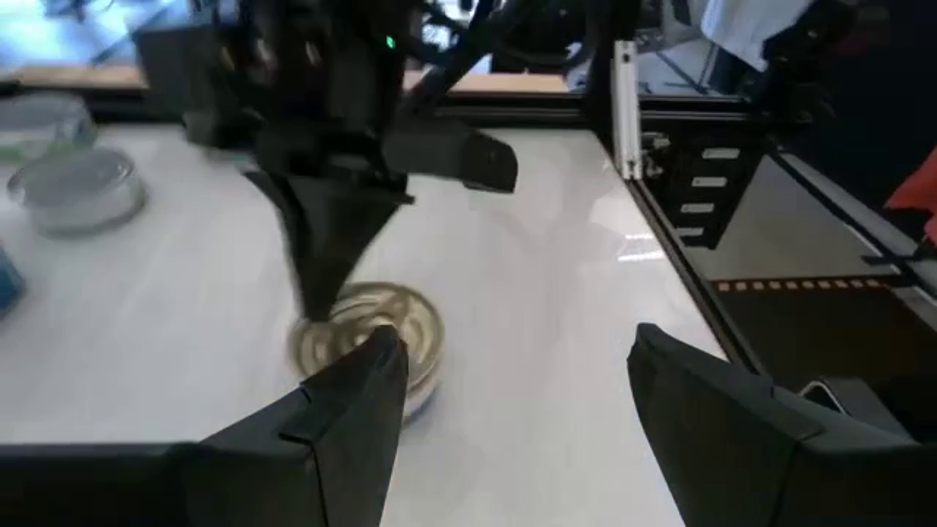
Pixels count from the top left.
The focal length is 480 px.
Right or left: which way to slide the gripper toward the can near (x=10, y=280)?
Left, judging by the image.
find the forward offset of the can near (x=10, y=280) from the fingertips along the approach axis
7.8 inches in the pointing direction.
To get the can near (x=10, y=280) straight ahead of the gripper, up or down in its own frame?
Move the gripper down.
